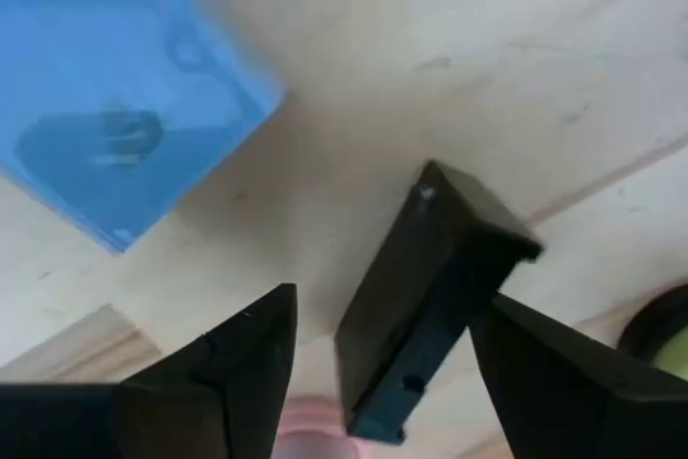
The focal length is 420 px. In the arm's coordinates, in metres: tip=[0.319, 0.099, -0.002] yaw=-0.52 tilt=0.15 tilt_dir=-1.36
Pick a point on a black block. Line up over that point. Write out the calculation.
Black block: at (427, 307)
Where the gripper would land: (384, 303)
Offset right in the picture ≈ 0.005 m
Offset up in the picture ≈ 0.013 m
Picture right, in the arm's axes = (cos(yaw), sin(yaw)) = (cos(-0.52), sin(-0.52)) = (0.868, -0.497)
Picture up, in the arm's axes = (-sin(yaw), cos(yaw)) = (0.497, 0.868)
Move = offset right * picture right + offset up * picture up = 0.005 * (0.868, -0.497) + 0.013 * (0.497, 0.868) = (0.011, 0.009) m
New position = tip + move = (0.319, 0.099) + (0.011, 0.009) = (0.330, 0.108) m
Length of the move = sqrt(0.011^2 + 0.009^2) = 0.014 m
Already lined up (within 0.02 m)? 0.014 < 0.02, so yes
